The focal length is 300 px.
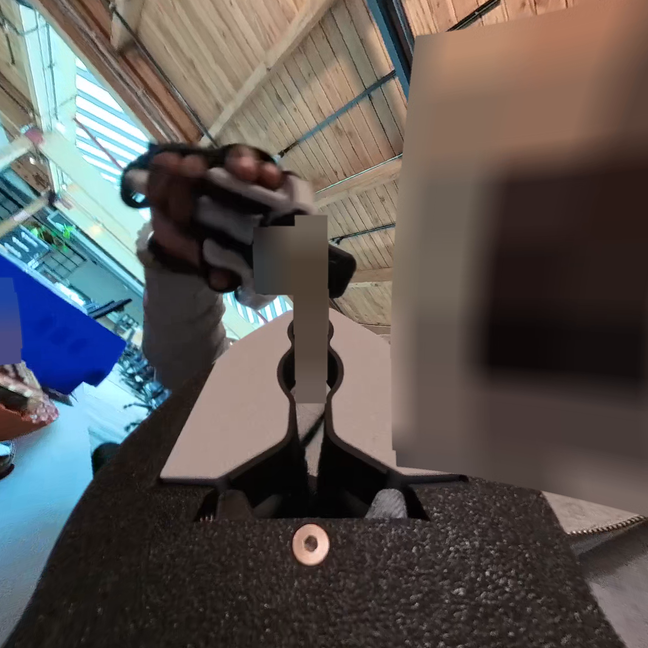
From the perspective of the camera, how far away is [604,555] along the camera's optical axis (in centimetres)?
18.0

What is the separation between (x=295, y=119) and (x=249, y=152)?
361.9 cm

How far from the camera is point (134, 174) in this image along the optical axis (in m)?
0.201

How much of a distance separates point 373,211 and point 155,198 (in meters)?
3.548

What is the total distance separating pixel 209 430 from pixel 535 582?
0.067 metres

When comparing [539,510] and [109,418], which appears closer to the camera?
[539,510]

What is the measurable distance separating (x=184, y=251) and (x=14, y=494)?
19.7 centimetres

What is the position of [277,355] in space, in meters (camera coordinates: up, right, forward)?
(-0.010, -0.015, 0.097)

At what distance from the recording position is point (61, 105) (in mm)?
4703

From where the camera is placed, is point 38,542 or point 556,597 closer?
point 556,597

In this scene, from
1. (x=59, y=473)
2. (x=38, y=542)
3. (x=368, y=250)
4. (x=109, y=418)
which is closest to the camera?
(x=38, y=542)

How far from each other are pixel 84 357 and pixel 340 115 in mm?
3175

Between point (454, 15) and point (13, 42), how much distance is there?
555.4 centimetres

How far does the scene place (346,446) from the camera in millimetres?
69

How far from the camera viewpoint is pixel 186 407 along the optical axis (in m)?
0.078

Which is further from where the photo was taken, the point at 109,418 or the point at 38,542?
the point at 109,418

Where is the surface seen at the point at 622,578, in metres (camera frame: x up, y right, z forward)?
(-0.139, 0.161, 0.169)

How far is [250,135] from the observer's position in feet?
12.037

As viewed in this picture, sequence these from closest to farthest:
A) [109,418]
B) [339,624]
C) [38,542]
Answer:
1. [339,624]
2. [38,542]
3. [109,418]

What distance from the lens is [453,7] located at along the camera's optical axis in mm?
1972

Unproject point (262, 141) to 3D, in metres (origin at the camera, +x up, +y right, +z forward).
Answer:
(2.152, -0.749, 3.643)

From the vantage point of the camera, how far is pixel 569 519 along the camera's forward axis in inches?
7.54

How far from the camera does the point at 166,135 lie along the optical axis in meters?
3.899
